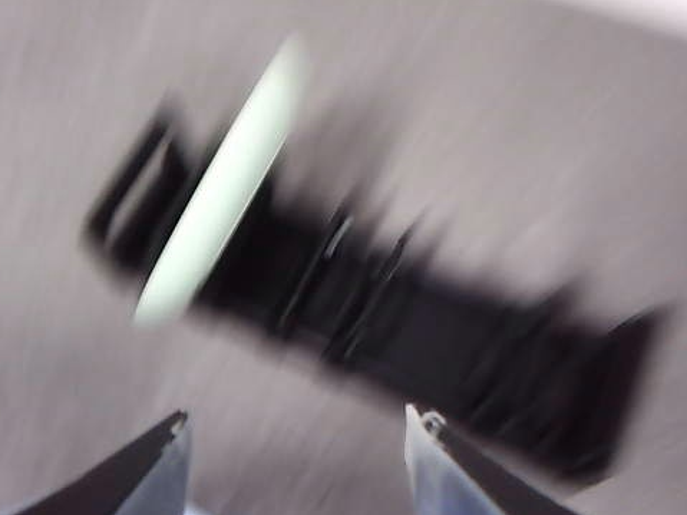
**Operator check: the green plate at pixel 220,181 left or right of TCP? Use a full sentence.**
The side of the gripper that the green plate at pixel 220,181 is on is the left.

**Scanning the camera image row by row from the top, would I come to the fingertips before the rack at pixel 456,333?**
No.

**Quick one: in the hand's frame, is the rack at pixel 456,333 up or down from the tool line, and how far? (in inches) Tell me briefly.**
Go 5.2 in down.

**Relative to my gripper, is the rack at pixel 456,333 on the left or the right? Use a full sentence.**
Relative to the end effector, the rack at pixel 456,333 falls on the right.

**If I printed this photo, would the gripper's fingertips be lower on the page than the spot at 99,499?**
No.

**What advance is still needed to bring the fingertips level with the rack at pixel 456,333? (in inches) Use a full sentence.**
The rack at pixel 456,333 lies ahead of the gripper tips, along the gripper axis, by 13.6 in.

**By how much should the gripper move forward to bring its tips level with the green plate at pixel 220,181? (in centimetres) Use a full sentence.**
The remaining forward travel before the fingers are even with the green plate at pixel 220,181 is 24.5 cm.

